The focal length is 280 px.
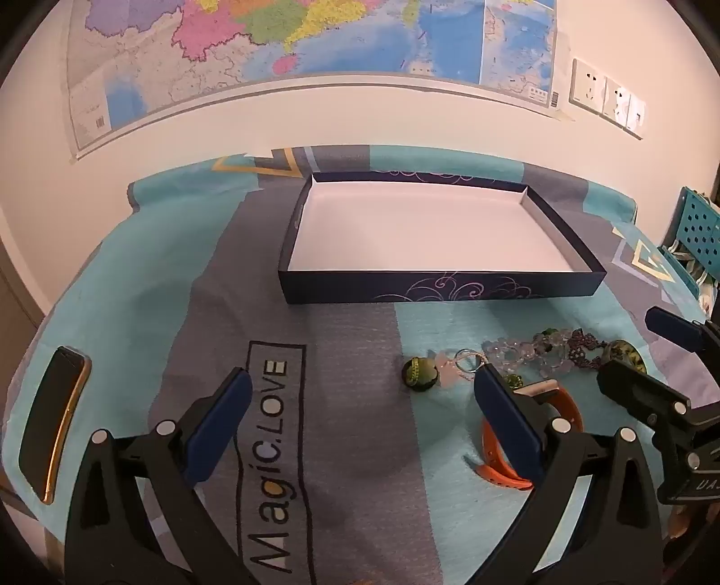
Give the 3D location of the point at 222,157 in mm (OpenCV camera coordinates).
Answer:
(-217, -207, 356)

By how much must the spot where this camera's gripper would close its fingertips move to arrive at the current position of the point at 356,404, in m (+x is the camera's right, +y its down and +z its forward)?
(-0.003, 0.031, 0.020)

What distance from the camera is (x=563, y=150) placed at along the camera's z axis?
0.350 m

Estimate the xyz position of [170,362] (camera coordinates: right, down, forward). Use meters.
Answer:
(-0.137, 0.052, 0.159)

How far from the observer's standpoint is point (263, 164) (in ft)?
1.185

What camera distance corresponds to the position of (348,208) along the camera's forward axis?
30.4 cm

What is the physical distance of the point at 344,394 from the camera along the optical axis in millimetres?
154

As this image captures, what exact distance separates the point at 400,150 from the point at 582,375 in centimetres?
35.9

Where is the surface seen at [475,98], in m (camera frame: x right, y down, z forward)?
(0.168, -0.284, 0.314)

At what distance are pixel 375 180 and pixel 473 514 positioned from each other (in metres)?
0.337

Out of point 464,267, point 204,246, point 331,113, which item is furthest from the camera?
point 331,113

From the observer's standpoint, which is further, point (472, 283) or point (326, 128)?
point (326, 128)

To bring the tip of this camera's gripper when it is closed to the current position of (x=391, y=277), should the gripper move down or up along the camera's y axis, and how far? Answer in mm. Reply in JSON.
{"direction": "up", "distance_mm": 43}

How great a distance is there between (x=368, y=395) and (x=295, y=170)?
33.6 centimetres

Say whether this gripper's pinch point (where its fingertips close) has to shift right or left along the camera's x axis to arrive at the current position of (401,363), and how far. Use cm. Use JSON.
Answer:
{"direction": "right", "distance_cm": 2.5}

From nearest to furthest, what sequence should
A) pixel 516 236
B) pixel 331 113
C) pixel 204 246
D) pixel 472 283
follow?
pixel 472 283, pixel 204 246, pixel 516 236, pixel 331 113

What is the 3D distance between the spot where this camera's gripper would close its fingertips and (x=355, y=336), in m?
0.055

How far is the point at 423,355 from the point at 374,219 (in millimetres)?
164

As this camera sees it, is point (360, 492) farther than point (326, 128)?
No

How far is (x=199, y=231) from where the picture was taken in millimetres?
281

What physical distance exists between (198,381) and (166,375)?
0.098 feet

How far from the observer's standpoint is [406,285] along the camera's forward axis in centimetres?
19.4

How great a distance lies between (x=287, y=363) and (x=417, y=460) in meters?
0.098

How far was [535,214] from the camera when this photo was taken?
1.010ft

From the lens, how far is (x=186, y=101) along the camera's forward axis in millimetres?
288

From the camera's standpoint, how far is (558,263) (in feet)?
0.805
